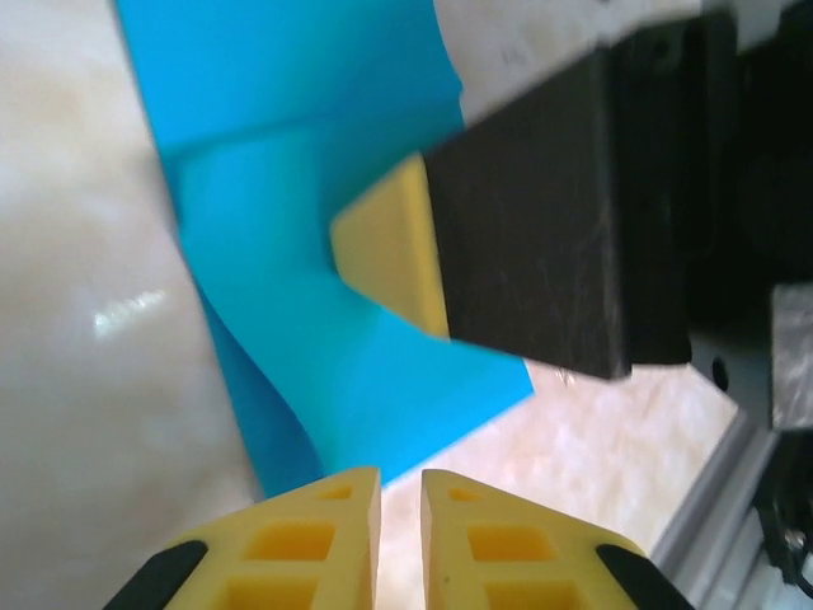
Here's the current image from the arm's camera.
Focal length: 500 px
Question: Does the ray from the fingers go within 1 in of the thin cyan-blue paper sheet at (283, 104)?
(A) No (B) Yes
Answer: A

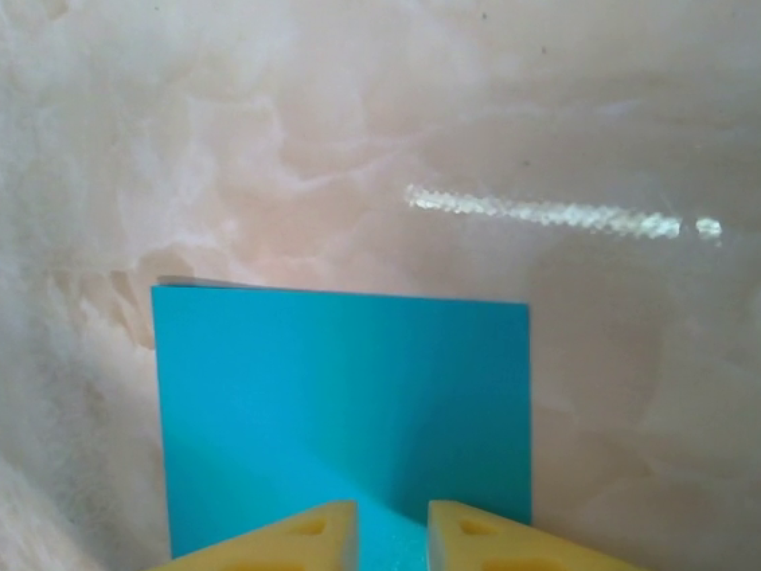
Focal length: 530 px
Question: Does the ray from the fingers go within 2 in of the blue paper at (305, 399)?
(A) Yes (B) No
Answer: A

